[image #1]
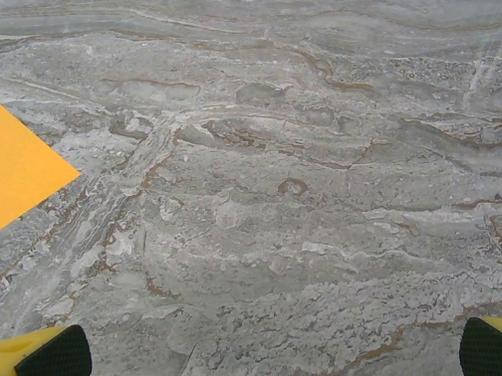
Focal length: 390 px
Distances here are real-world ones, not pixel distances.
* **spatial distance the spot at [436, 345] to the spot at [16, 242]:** 0.190 metres
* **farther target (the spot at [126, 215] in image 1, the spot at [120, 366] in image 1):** the spot at [126, 215] in image 1
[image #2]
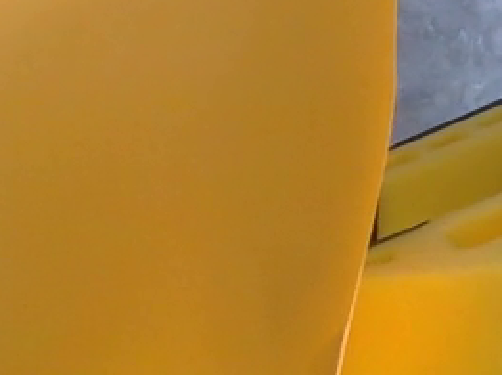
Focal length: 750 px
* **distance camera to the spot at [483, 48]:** 0.232 metres
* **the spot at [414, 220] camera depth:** 0.132 metres
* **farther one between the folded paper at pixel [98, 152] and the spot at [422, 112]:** the spot at [422, 112]
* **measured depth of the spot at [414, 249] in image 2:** 0.093 metres
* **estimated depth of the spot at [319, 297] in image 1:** 0.161 metres
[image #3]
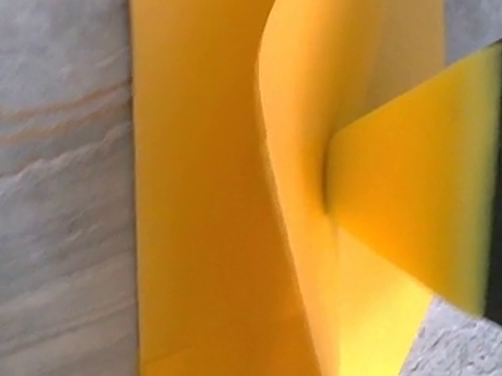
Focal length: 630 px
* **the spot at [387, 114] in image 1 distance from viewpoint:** 0.230 metres
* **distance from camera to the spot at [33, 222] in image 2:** 0.105 metres
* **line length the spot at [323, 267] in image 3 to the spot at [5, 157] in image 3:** 0.057 metres
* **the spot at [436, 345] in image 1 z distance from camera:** 0.146 metres
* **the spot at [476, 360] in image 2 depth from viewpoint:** 0.082 metres
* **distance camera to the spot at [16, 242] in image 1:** 0.187 metres
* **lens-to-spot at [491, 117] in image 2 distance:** 0.144 metres
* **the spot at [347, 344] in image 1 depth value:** 0.149 metres
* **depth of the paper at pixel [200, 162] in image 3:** 0.104 metres
